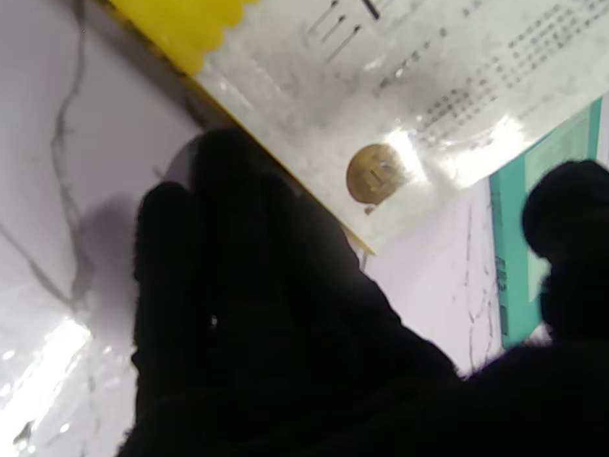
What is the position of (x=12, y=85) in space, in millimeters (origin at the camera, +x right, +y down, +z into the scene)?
(-67, -33, 84)

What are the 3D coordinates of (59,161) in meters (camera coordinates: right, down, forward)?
(-0.061, -0.017, 0.092)

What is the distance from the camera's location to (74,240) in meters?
0.096

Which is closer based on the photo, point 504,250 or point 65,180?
point 65,180

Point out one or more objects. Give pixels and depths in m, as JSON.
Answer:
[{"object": "teal book", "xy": [511, 253], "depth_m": 0.246}]

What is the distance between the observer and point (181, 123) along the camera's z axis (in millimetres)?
109

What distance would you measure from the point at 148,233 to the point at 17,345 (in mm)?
46

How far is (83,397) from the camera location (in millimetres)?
103

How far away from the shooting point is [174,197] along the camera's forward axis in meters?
0.091

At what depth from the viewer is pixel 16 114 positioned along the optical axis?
8.5 centimetres

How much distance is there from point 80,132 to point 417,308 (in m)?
0.176

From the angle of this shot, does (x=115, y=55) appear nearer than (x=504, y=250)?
Yes

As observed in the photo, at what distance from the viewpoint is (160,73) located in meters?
0.103

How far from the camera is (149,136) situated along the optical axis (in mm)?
104

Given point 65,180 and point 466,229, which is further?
point 466,229

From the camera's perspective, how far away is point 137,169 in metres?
0.103

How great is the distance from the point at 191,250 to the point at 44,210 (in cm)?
3.9

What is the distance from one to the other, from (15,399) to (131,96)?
0.085m
